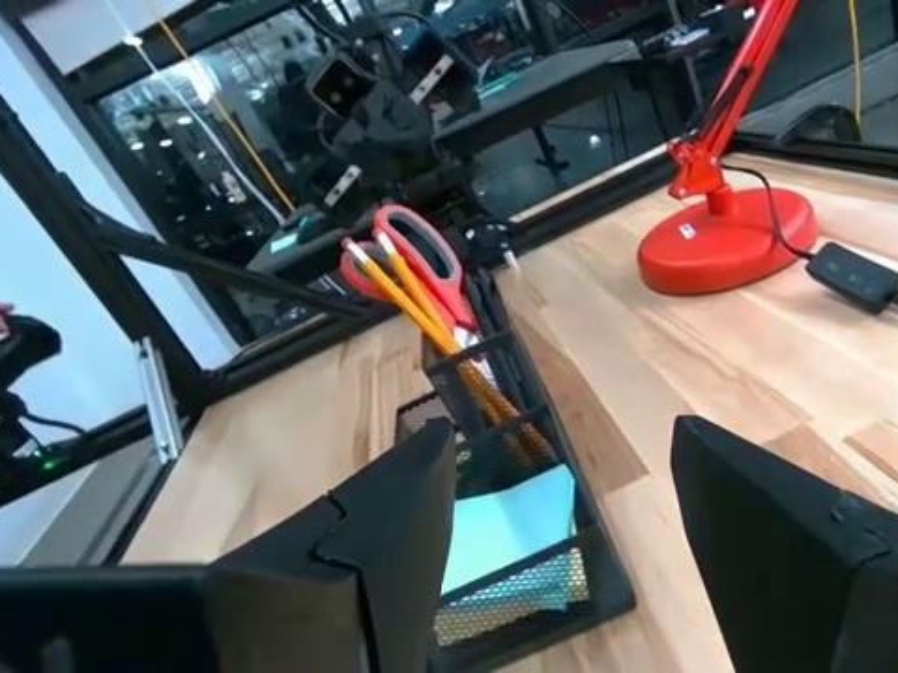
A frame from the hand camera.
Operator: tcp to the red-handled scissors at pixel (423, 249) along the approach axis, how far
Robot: 301 millimeters ahead.
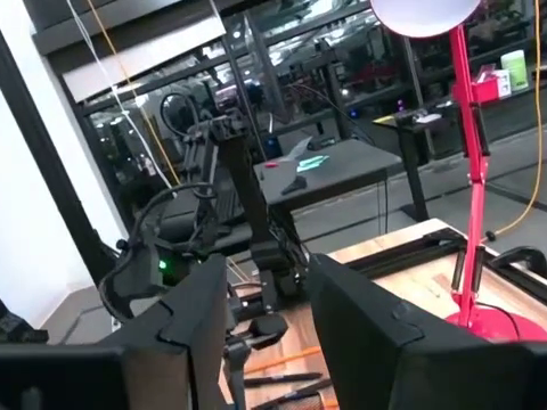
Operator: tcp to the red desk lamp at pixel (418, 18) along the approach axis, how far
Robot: 386 millimeters ahead.
